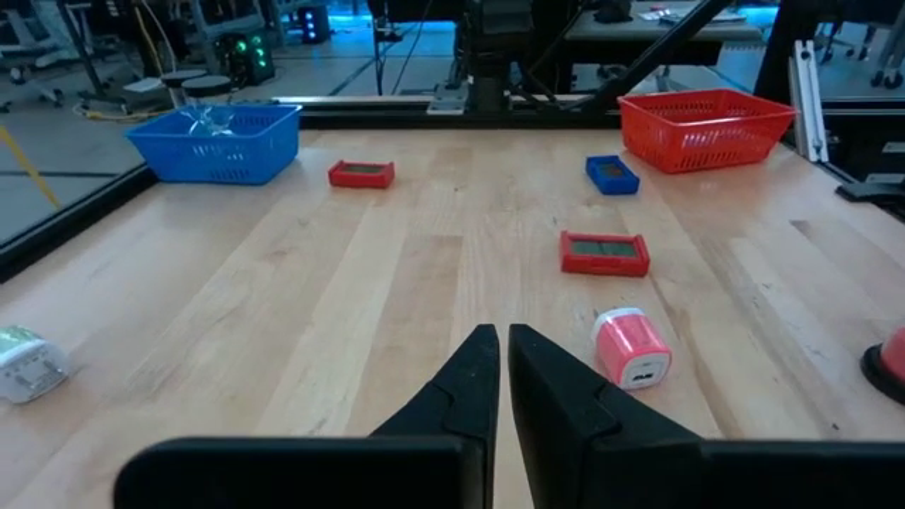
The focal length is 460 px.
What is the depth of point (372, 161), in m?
0.535
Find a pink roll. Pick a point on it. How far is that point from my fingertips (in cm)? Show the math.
Where the fingertips would meet: pixel (498, 339), depth ≈ 11.0 cm
Pink roll: pixel (631, 348), depth ≈ 23.6 cm
Ahead = object depth - fingertip depth = 23.6 - 11.0 = 12.6 cm
Right of the fingertips ≈ 8.1 cm
Down from the fingertips ≈ 2.7 cm
Straight-line distance = √(ahead² + right² + down²) = √(12.6² + 8.1² + 2.7²) = 15.2 cm
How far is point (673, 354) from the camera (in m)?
0.269
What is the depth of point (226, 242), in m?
0.392
